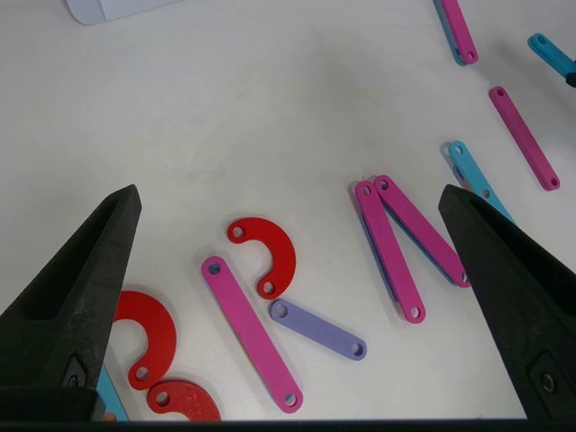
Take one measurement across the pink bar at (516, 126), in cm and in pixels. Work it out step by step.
Real size: about 12.6 cm
Edges: (494, 88), (554, 189)
Apparent size = sqrt((554 - 494)^2 + (189 - 88)^2) = 117 px
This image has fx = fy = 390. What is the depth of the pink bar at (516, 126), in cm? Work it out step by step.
Depth = focal length * real size / apparent size = 390 * 12.6 / 117 = 42.0 cm
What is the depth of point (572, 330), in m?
0.072
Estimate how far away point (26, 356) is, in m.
0.067
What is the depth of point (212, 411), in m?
0.272
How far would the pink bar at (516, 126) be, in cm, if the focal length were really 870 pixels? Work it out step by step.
Depth = focal length * real size / apparent size = 870 * 12.6 / 117 = 93.7 cm
